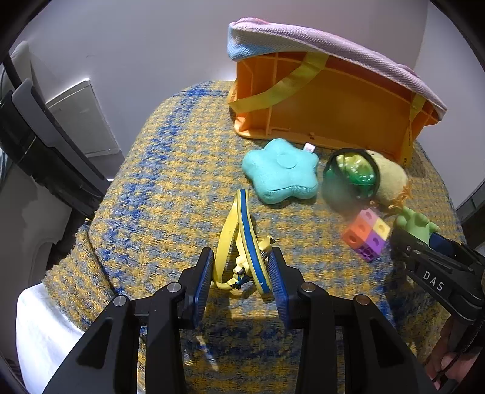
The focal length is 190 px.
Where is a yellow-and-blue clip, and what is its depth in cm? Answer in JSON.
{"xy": [253, 252], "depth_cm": 9.9}
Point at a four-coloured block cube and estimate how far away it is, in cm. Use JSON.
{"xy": [366, 235], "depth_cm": 14.0}
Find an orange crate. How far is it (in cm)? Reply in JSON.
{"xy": [351, 105], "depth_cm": 16.8}
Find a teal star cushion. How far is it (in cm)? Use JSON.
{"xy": [282, 171], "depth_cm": 16.7}
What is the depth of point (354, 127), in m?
0.195
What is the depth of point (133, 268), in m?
0.136
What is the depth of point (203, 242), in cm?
15.3
